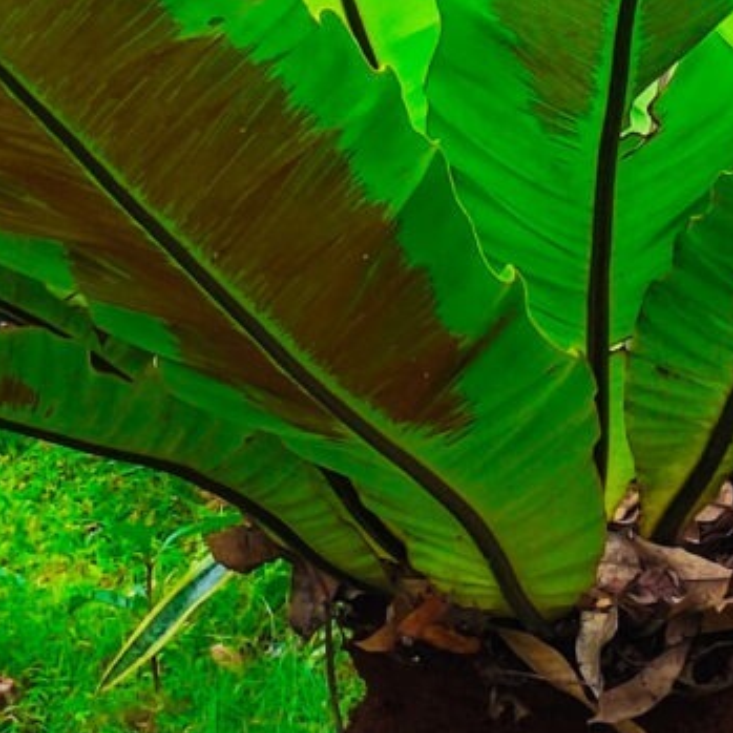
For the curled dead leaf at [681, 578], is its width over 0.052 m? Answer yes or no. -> No
